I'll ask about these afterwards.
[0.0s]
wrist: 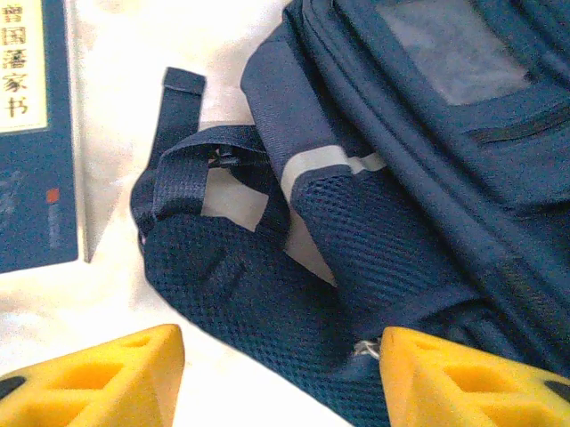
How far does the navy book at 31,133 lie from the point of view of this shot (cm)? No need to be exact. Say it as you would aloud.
nineteen centimetres
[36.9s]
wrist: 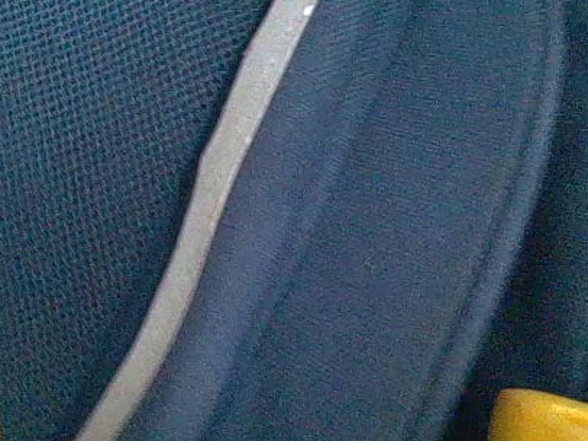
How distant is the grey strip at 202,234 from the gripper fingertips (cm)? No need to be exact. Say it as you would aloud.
three centimetres
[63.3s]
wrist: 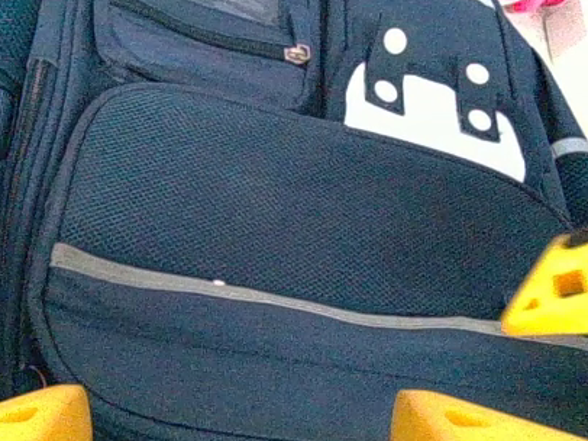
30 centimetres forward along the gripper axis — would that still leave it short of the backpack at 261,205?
no
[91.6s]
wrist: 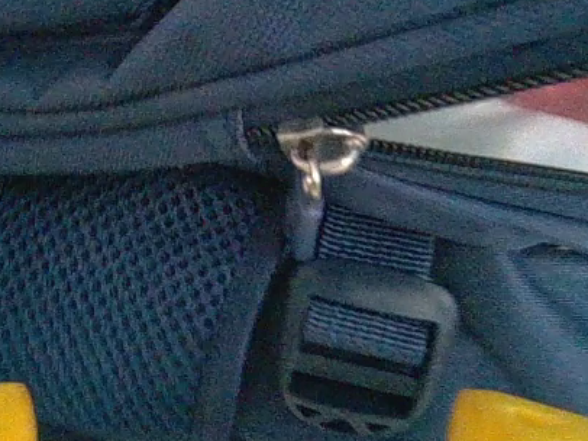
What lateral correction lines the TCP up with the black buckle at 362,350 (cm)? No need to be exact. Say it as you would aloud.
two centimetres to the right
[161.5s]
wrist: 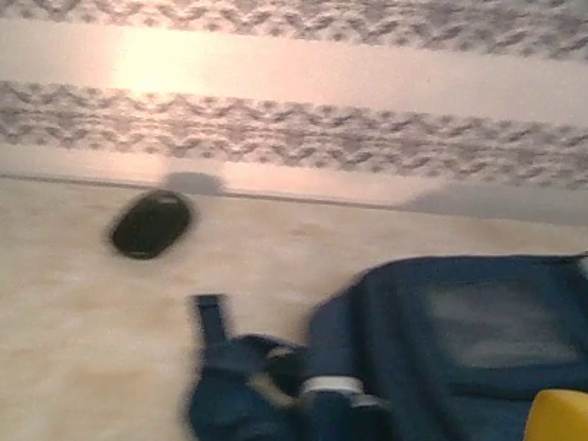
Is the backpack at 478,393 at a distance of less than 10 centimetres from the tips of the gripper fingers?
no
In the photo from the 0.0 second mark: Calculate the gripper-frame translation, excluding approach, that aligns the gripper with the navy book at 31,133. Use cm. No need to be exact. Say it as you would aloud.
fourteen centimetres to the left, three centimetres up
